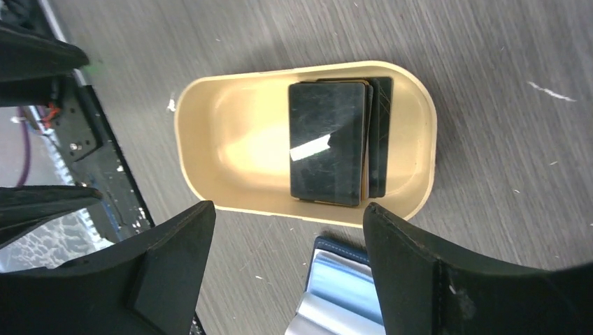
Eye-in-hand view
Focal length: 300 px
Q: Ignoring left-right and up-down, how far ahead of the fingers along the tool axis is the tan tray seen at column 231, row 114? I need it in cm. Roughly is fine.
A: 13
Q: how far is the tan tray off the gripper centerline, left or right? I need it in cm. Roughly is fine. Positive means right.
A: -5
